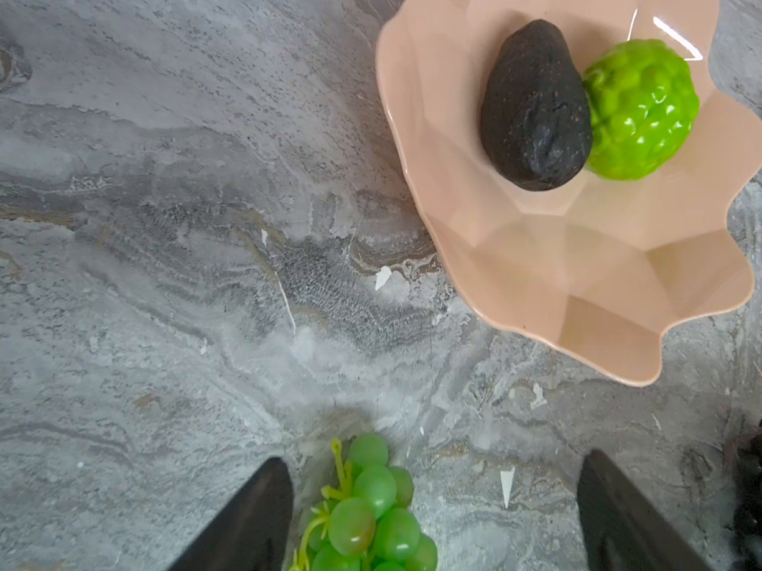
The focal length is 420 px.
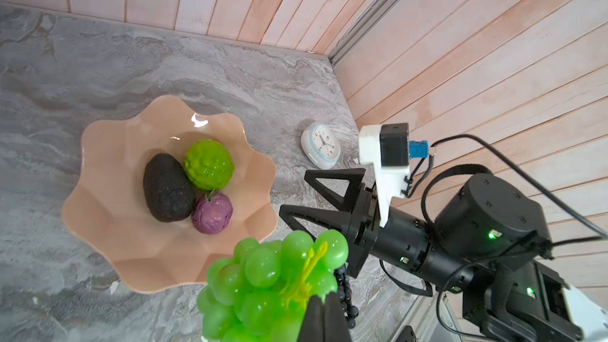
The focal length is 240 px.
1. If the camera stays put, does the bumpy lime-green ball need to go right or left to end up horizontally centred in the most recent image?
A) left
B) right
B)
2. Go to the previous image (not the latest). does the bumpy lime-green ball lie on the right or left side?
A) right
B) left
A)
